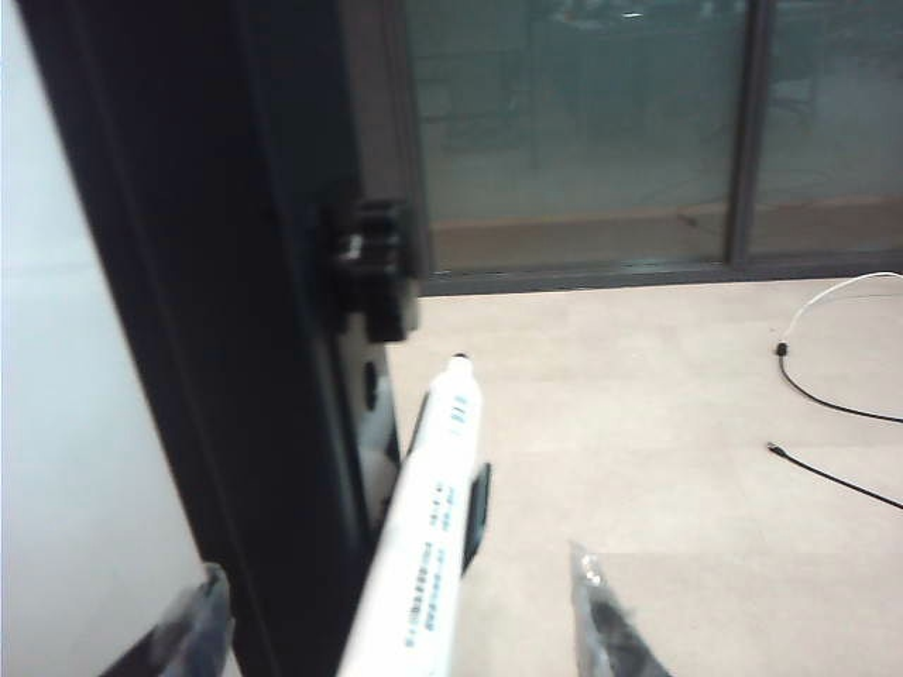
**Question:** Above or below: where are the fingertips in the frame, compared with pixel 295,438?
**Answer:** The fingertips appear below pixel 295,438 in the frame.

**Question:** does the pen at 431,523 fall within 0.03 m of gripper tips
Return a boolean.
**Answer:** True

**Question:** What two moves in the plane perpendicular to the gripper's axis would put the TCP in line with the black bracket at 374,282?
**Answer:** Move the gripper 0.1 in left and 1.7 in up.

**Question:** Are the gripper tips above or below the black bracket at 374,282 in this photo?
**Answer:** In the photo, the gripper tips are below the black bracket at 374,282.

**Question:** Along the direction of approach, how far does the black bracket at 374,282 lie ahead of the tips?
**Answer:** Close to 0.7 in.

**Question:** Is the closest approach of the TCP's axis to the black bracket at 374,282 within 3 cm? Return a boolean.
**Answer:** False

